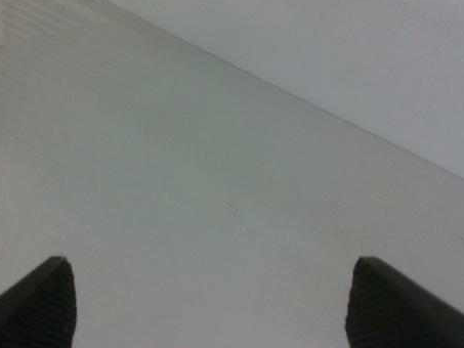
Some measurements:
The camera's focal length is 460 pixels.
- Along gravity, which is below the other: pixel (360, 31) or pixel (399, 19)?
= pixel (360, 31)
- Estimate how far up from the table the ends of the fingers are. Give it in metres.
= 0.262
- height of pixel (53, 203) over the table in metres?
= 0.000
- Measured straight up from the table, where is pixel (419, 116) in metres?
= 0.047
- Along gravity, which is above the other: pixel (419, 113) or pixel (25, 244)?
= pixel (419, 113)
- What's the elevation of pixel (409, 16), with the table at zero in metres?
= 0.148
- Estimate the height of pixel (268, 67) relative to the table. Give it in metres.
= 0.017
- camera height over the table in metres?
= 0.368
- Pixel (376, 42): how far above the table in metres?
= 0.109
